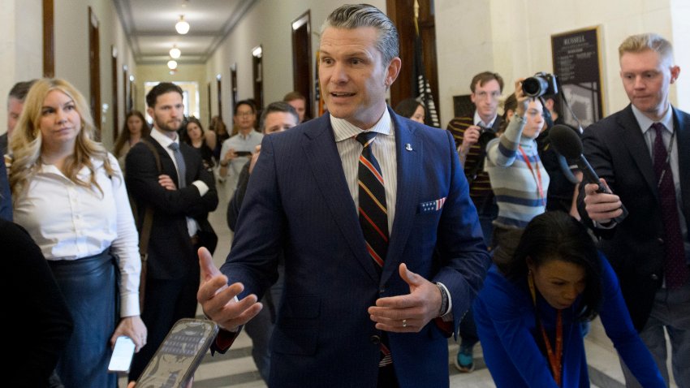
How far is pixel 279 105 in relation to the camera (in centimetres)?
361

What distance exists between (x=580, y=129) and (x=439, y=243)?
1.24 meters

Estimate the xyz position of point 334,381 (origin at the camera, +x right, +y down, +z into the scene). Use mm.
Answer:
(-28, 481, 1645)

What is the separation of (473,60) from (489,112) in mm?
1718

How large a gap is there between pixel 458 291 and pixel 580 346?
110 cm

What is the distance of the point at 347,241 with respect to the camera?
1.62 metres

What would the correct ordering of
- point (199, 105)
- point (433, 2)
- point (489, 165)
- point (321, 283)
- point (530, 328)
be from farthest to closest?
point (199, 105)
point (433, 2)
point (489, 165)
point (530, 328)
point (321, 283)

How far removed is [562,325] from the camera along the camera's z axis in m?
2.45

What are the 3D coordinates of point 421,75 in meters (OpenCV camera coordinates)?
(0.79, -1.23, 6.63)

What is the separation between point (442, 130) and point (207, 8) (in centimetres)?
1577

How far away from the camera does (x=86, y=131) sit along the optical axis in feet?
9.03

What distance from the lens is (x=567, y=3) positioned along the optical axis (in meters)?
5.07

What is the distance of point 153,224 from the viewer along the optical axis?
11.5ft

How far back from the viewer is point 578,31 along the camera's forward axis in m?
4.96

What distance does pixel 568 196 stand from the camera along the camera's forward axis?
4000 mm

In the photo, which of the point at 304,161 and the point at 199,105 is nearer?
the point at 304,161

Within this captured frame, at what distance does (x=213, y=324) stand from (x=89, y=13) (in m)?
9.12

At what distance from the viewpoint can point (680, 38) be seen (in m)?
4.20

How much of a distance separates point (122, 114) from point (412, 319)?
574 inches

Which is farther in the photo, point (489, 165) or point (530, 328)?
point (489, 165)

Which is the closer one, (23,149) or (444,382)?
(444,382)

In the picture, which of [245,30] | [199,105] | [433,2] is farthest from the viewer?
[199,105]

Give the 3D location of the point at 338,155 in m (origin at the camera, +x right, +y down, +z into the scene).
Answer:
(-0.02, -0.10, 1.71)
